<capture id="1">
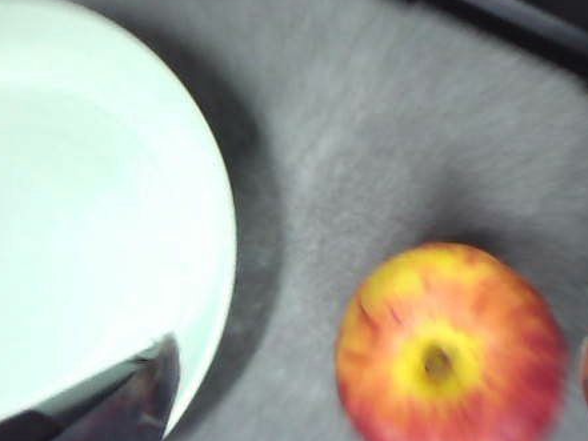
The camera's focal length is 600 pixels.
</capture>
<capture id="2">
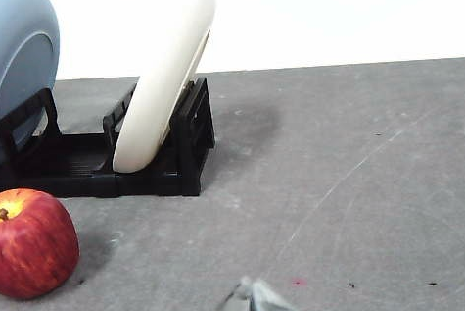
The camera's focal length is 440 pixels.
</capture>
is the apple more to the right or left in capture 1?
right

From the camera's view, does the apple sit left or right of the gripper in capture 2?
left

